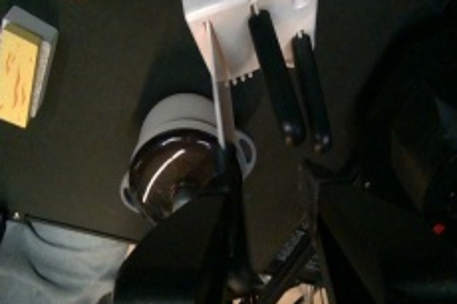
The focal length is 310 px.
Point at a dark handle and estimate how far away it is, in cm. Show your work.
Pixel: (283, 98)
Opposite edges: (266, 81), (289, 74)
Apparent span = sqrt((289 - 266)^2 + (81 - 74)^2) = 24 px
Physical span ≈ 1.1 cm
Distance = focal length * physical span / apparent span = 310 * 1.1 / 24 = 14.2 cm
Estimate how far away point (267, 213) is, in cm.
45.4
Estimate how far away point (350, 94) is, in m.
0.362
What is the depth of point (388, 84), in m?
0.348
